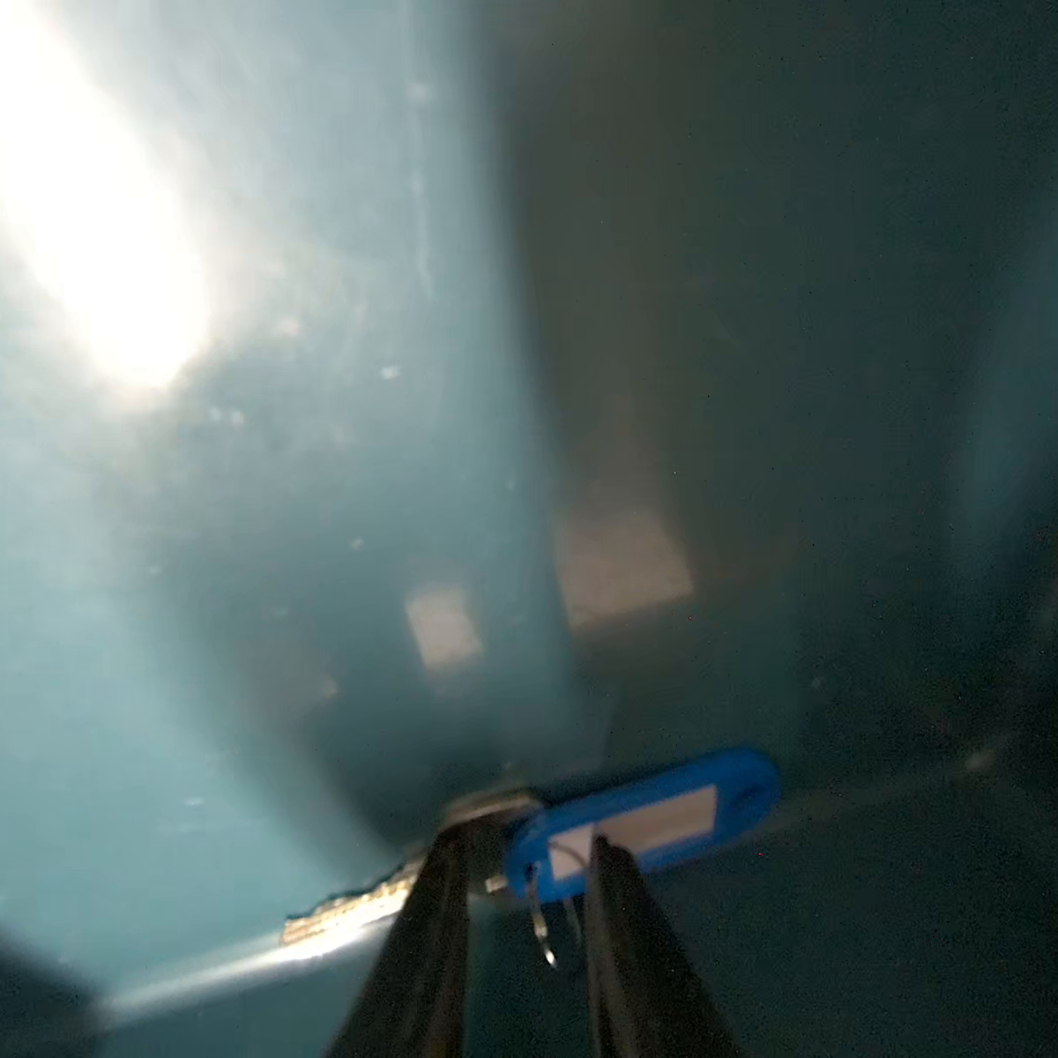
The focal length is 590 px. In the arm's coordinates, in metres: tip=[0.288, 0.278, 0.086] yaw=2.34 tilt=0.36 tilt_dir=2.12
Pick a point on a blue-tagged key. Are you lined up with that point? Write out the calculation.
Blue-tagged key: at (659, 812)
Where the gripper would land: (529, 871)
Error right in the picture ~ 0.022 m
Error up in the picture ~ 0.005 m
Picture right, in the arm's axes = (cos(yaw), sin(yaw)) = (cos(2.34), sin(2.34)) = (-0.696, 0.718)
Picture up, in the arm's axes = (-sin(yaw), cos(yaw)) = (-0.718, -0.696)
Move = error right * picture right + error up * picture up = 0.022 * (-0.696, 0.718) + 0.005 * (-0.718, -0.696) = (-0.019, 0.012) m
Target = tip + move = (0.288, 0.278) + (-0.019, 0.012) = (0.269, 0.290) m
Distance to move = sqrt((-0.019)**2 + 0.012**2) = 0.022 m
Lined up (within 0.02 m)? 0.022 >= 0.02, so no
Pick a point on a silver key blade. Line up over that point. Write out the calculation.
Silver key blade: at (344, 906)
Where the gripper would land: (529, 871)
Error right in the picture ~ -0.030 m
Error up in the picture ~ -0.012 m
Picture right, in the arm's axes = (cos(yaw), sin(yaw)) = (cos(2.34), sin(2.34)) = (-0.696, 0.718)
Picture up, in the arm's axes = (-sin(yaw), cos(yaw)) = (-0.718, -0.696)
Move = error right * picture right + error up * picture up = -0.030 * (-0.696, 0.718) + (-0.012) * (-0.718, -0.696) = (0.029, -0.013) m
Target = tip + move = (0.288, 0.278) + (0.029, -0.013) = (0.317, 0.265) m
Distance to move = sqrt(0.029**2 + (-0.013)**2) = 0.032 m
Lined up before the move (within 0.02 m)? 0.032 >= 0.02, so no
